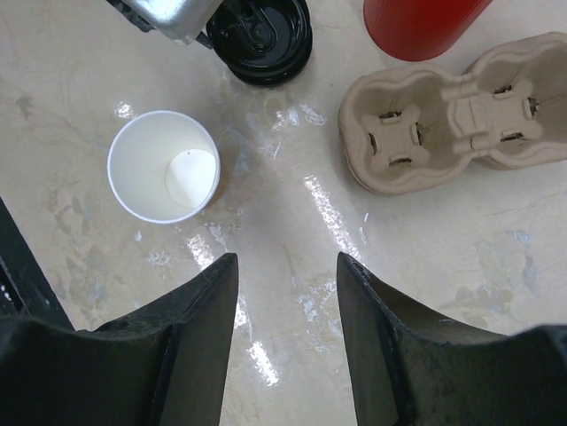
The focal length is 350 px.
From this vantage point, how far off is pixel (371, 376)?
I'd say 8.8 cm.

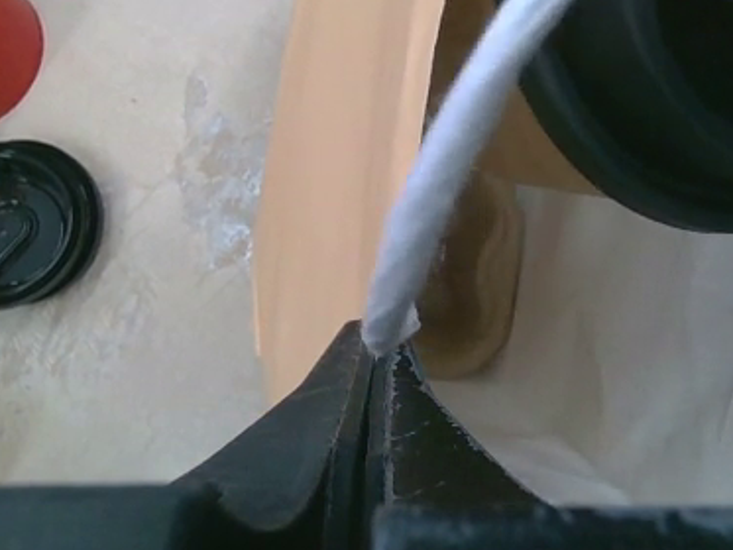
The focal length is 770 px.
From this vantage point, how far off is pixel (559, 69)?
I'd say 11.9 cm.

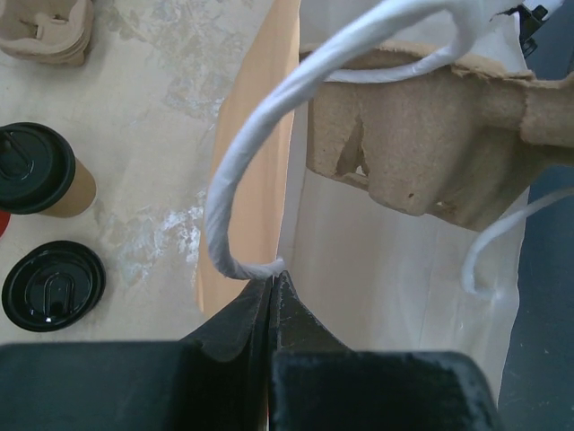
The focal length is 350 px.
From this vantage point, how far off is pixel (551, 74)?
I'd say 52.6 cm.

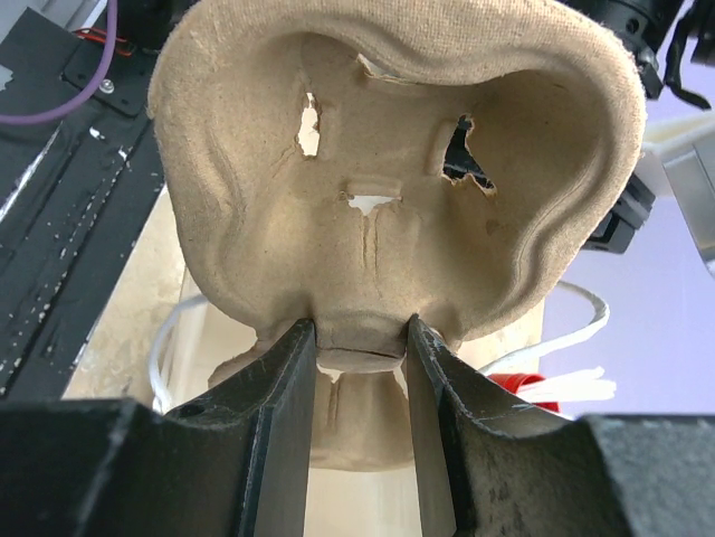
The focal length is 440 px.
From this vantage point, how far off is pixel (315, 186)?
I'd say 13.9 cm.

